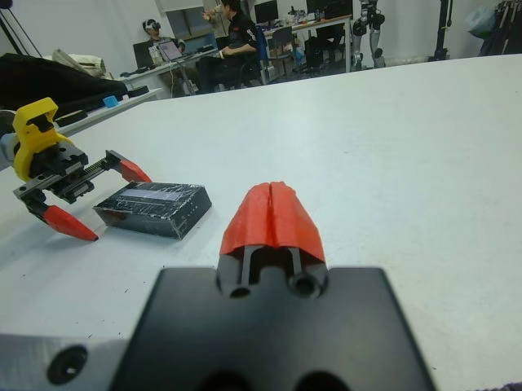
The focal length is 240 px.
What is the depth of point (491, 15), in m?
1.623
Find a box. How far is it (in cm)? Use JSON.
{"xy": [164, 209], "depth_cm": 23.1}
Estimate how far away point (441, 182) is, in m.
0.209
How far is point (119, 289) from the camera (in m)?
0.192
